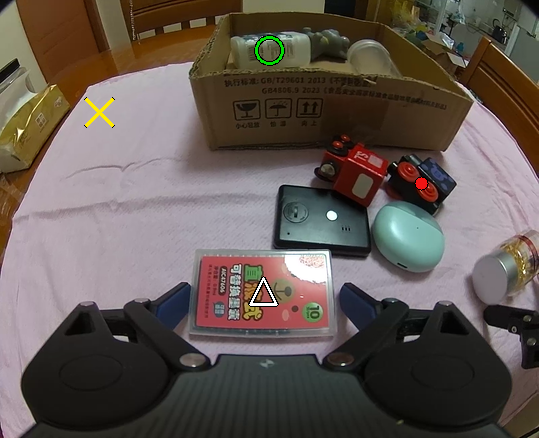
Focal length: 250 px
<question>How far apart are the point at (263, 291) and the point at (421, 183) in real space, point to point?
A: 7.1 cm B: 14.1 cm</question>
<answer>B</answer>
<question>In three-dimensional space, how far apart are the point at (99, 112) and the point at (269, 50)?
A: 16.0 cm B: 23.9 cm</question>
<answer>B</answer>
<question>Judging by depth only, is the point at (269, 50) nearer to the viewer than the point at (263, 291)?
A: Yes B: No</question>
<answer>B</answer>
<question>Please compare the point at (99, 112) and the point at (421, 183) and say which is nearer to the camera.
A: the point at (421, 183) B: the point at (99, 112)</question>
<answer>A</answer>
